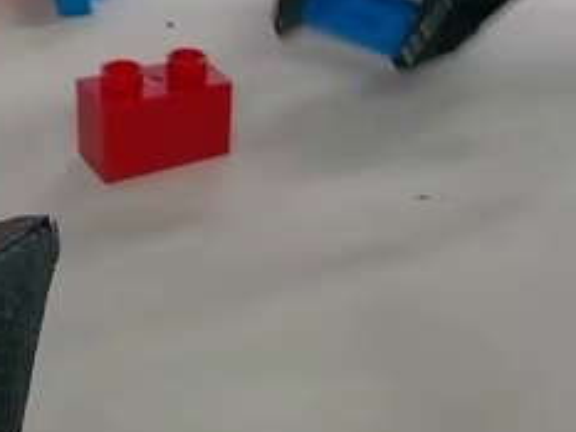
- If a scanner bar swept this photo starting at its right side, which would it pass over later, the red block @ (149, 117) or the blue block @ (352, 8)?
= the red block
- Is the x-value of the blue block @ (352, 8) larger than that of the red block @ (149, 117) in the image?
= yes
